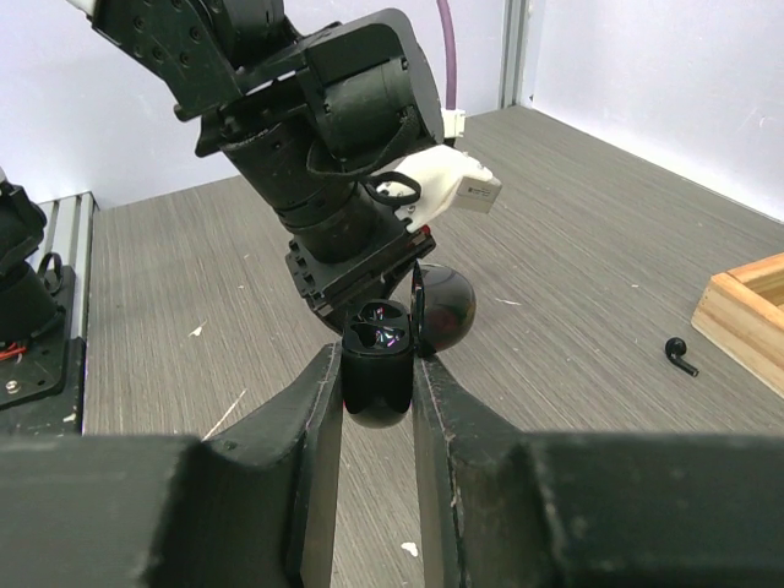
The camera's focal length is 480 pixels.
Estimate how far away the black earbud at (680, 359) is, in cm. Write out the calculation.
Actual size ≈ 2.8 cm
Edge pixels: (670, 338), (686, 371)
Size in the image = sqrt((686 - 670)^2 + (371 - 338)^2) = 37 px
Depth = focal length * actual size / size in the image = 480 * 2.8 / 37 = 36.3 cm
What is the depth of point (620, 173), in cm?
62.8
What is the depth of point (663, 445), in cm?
3.3
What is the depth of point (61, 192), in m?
0.688
